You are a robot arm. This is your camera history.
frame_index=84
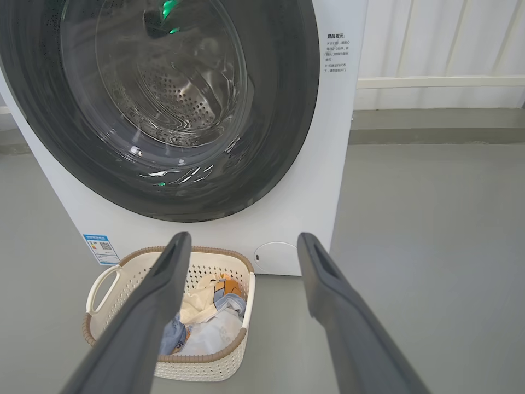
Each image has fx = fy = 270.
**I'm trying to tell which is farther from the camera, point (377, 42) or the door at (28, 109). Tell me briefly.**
Point (377, 42), I'd say.

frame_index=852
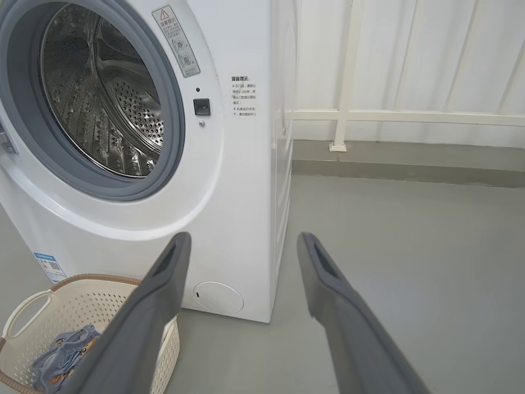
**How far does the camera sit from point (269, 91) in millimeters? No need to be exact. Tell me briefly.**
309 millimeters.

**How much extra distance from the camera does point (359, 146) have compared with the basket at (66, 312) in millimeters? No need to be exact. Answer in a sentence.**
Point (359, 146) sits 747 millimeters further back.

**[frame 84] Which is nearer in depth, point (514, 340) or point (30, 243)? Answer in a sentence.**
I'd say point (514, 340).

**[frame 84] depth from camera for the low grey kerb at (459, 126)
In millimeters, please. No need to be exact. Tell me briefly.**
About 1143 millimeters from the camera.

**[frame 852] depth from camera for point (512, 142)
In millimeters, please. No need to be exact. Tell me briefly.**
Estimated at 1186 millimeters.

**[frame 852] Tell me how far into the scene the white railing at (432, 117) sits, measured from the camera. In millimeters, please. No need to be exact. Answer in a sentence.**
The white railing at (432, 117) sits about 1057 millimeters away.

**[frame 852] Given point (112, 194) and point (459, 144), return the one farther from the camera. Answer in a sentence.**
Point (459, 144), it's more distant.

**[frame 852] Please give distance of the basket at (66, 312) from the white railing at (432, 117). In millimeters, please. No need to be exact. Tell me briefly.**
Somewhere around 1274 millimeters.

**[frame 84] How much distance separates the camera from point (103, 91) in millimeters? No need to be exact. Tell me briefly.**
426 millimeters from the camera.

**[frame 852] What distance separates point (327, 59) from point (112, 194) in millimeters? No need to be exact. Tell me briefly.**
Estimated: 941 millimeters.

